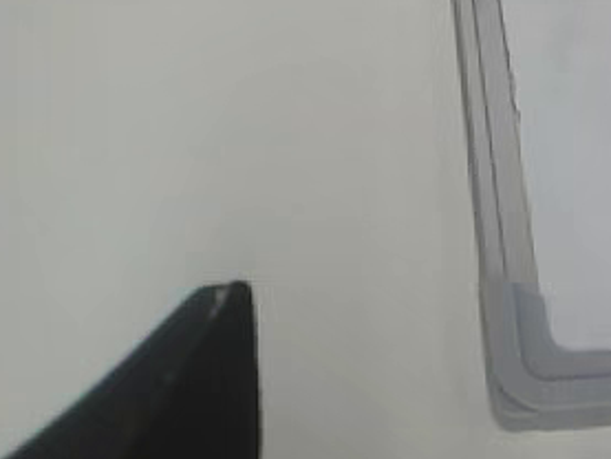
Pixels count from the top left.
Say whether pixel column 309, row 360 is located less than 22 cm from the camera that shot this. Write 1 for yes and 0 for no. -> 0
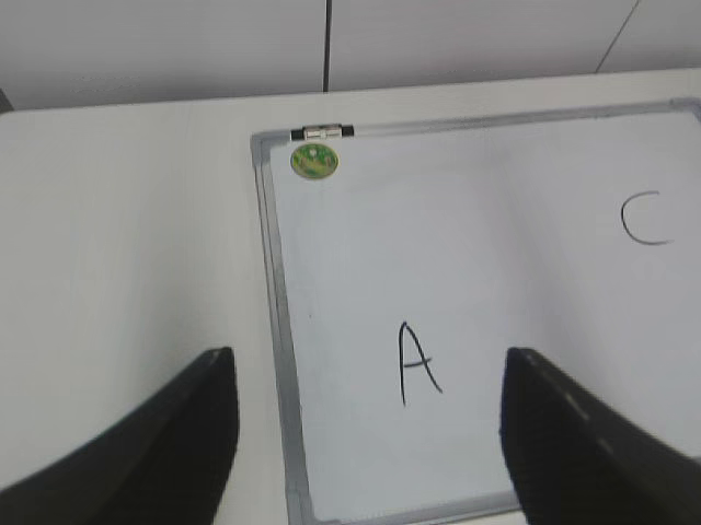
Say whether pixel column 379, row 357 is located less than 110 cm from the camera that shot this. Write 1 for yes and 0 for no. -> 1
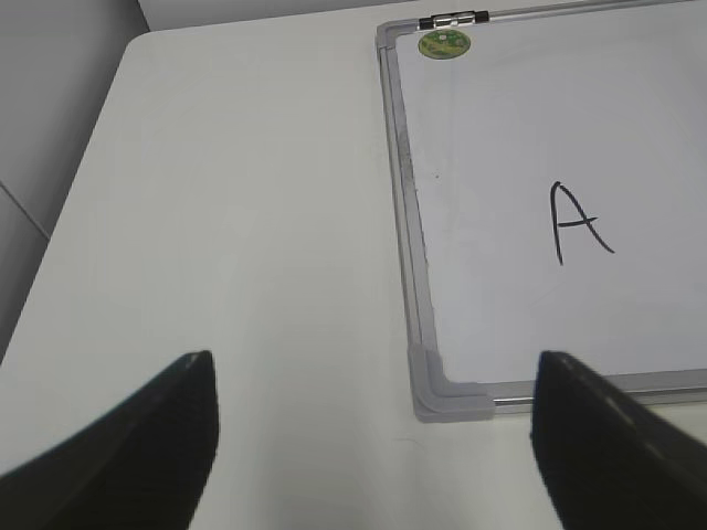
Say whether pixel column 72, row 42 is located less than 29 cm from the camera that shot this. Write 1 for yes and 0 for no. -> 0
